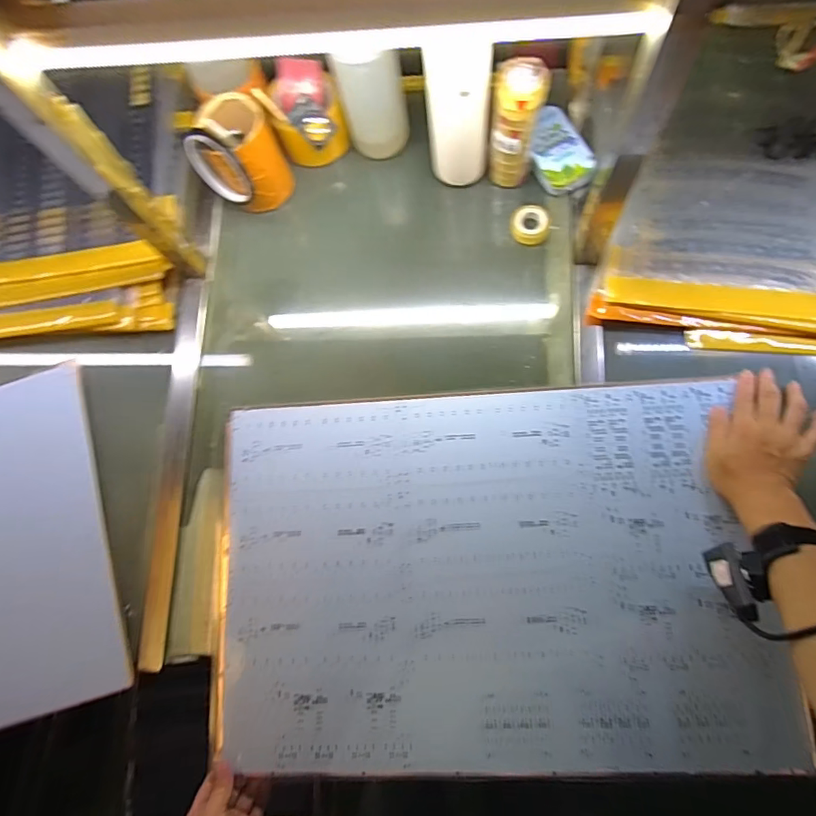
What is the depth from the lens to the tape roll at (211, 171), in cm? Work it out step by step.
Opposite edges: (185, 134), (251, 199)
Physical size across the view ≈ 11.5 cm
Size in pixels = √((251 − 185)² + (199 − 134)²) = 93 px
Focal length ≈ 480 px
Depth = focal length × physical size ÷ size in pixels = 480 × 11.5 ÷ 93 = 59.4 cm
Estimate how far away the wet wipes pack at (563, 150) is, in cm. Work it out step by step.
Opposite edges: (556, 106), (556, 196)
Physical size across the view ≈ 11.3 cm
Size in pixels = 196 − 106 = 90 px
Depth = focal length × physical size ÷ size in pixels = 480 × 11.3 ÷ 90 = 60.3 cm
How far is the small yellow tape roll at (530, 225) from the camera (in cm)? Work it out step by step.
Opposite edges: (531, 204), (531, 246)
Physical size across the view ≈ 5.4 cm
Size in pixels = 246 − 204 = 42 px
Depth = focal length × physical size ÷ size in pixels = 480 × 5.4 ÷ 42 = 61.7 cm
